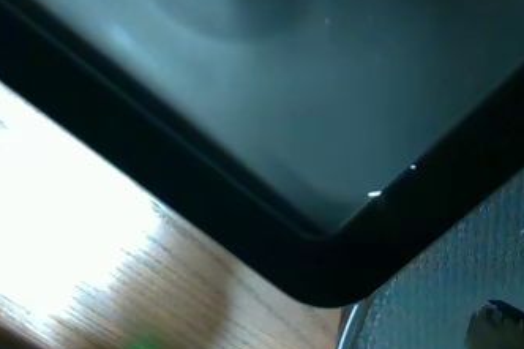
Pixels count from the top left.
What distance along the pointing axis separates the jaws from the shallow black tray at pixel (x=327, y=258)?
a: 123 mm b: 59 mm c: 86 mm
a
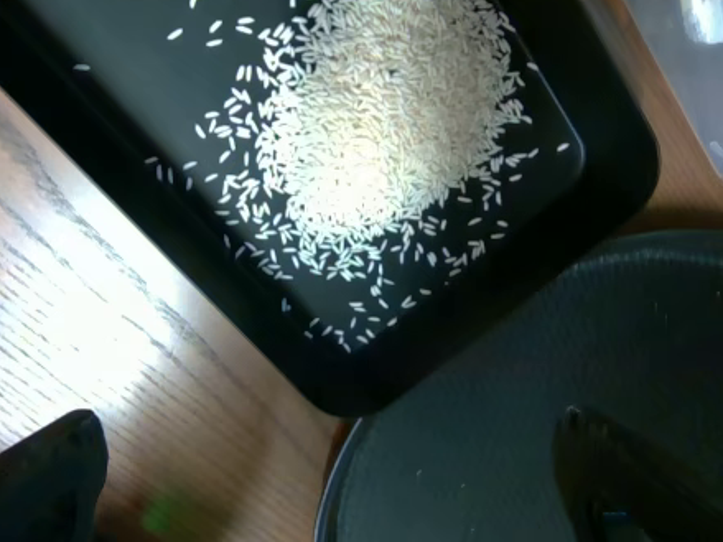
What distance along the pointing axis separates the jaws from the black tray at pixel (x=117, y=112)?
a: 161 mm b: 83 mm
a
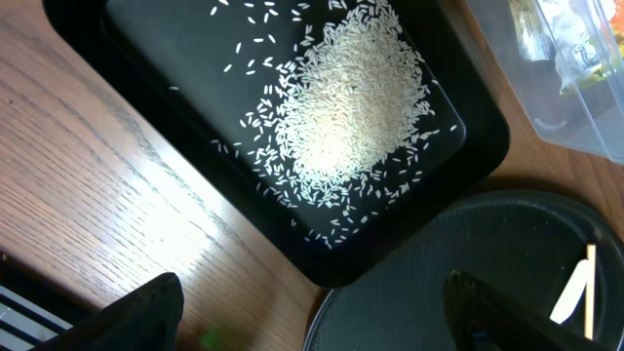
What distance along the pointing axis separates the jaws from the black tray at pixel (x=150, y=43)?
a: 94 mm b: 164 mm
b
